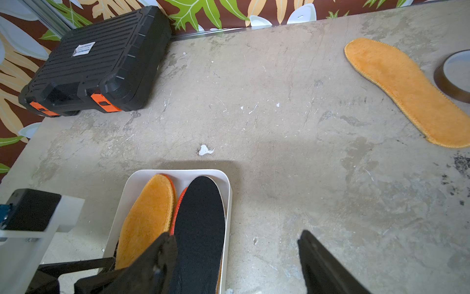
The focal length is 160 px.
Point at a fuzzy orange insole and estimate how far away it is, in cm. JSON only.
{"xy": [379, 61], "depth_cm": 29.3}
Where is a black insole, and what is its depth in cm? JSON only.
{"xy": [199, 224], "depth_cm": 23.7}
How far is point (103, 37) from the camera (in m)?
0.429
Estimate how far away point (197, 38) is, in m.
0.471
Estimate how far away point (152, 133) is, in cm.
36.9
